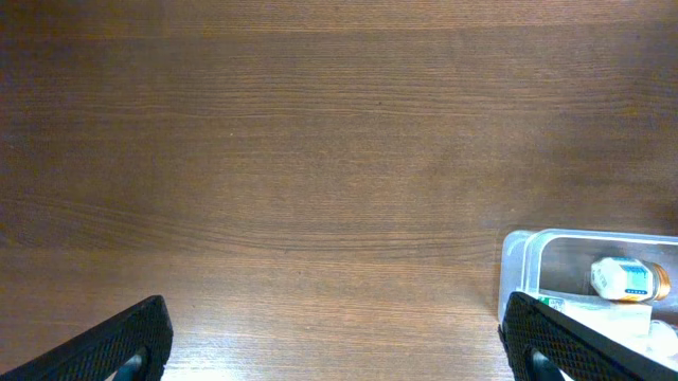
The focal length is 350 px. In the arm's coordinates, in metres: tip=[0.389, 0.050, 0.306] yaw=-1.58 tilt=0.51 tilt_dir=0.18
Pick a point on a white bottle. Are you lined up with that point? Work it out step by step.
White bottle: pixel (629, 279)
Where the gripper would land: (366, 232)
Gap right in the picture ≈ 0.264 m
Gap up in the picture ≈ -0.039 m
Picture right, in the arm's axes = (cos(yaw), sin(yaw)) = (cos(-1.58), sin(-1.58)) = (-0.009, -1.000)
Picture up, in the arm's axes = (-sin(yaw), cos(yaw)) = (1.000, -0.009)
Move = gap right × picture right + gap up × picture up = 0.264 × (-0.009, -1.000) + (-0.039) × (1.000, -0.009) = (-0.041, -0.264) m
Goal = tip + move = (0.389, 0.050) + (-0.041, -0.264) = (0.348, -0.214) m
Length of the move = √((-0.041)² + (-0.264)²) = 0.267 m
Lined up (within 0.02 m)? 0.267 ≥ 0.02, so no
